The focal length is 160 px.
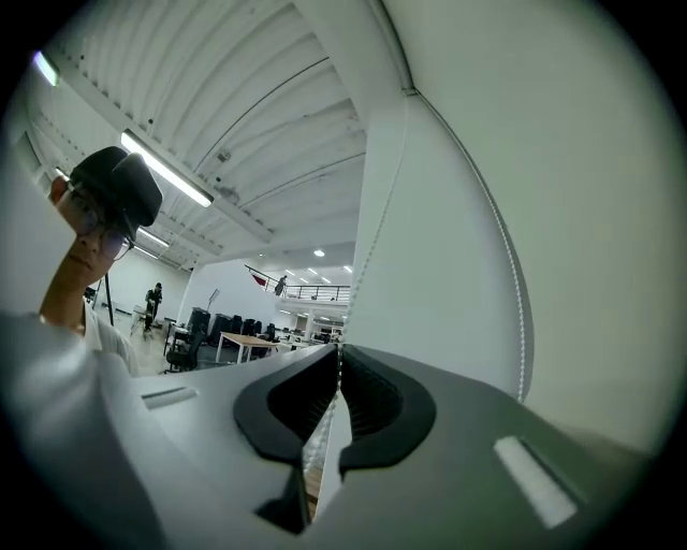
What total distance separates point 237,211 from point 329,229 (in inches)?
47.66

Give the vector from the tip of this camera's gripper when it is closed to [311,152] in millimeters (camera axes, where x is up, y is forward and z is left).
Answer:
(1003, 976, 245)

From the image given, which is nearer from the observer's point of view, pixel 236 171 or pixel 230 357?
pixel 236 171

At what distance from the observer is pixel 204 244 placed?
264.0 centimetres

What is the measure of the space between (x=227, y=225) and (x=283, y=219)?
1.094 m

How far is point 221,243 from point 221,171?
197.1 cm

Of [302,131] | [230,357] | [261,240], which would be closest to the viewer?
[302,131]

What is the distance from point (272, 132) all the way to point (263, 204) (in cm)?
92.4

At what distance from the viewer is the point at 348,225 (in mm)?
1739

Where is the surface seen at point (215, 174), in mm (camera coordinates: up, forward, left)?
(1040, 1279, 1358)

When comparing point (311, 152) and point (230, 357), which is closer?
point (311, 152)

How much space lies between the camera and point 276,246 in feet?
7.092

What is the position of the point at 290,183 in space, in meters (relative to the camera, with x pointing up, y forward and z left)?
(0.861, 1.390, 0.513)

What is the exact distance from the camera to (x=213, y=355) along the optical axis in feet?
9.133

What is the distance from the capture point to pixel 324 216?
179.8cm

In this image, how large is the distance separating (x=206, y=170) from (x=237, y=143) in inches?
23.38

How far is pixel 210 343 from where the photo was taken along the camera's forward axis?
323.7 cm

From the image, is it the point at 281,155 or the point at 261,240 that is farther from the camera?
the point at 261,240

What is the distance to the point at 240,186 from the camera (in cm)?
145.2

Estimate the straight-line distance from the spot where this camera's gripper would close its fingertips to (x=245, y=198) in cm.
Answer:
211.8

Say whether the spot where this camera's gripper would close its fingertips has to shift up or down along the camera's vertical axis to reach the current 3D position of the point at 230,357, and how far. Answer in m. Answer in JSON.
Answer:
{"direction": "down", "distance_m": 1.874}

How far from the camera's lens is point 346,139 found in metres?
0.963

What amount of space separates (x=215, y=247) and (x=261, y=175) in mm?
2441

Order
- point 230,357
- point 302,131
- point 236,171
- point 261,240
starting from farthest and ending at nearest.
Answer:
point 230,357, point 261,240, point 236,171, point 302,131

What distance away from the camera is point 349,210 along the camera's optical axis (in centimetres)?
164.8

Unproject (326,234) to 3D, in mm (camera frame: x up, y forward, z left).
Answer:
(445, 1840, 198)
